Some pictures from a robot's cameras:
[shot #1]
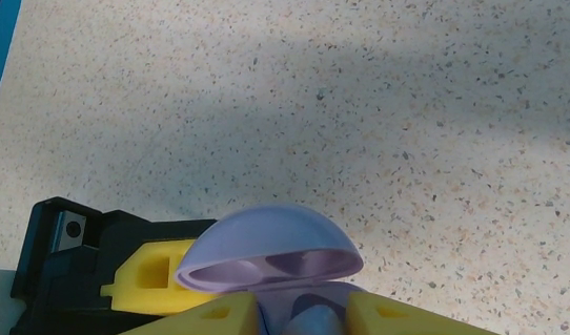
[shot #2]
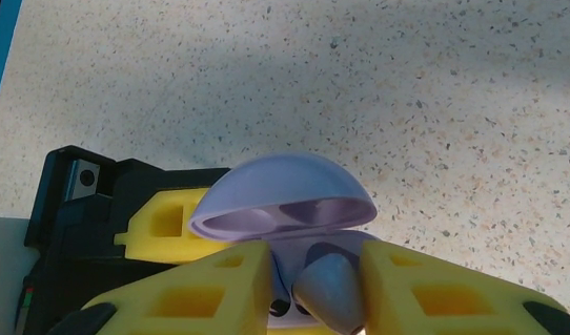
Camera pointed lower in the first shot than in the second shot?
no
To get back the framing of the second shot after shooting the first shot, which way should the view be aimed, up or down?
down
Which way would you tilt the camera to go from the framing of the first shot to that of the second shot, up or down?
down
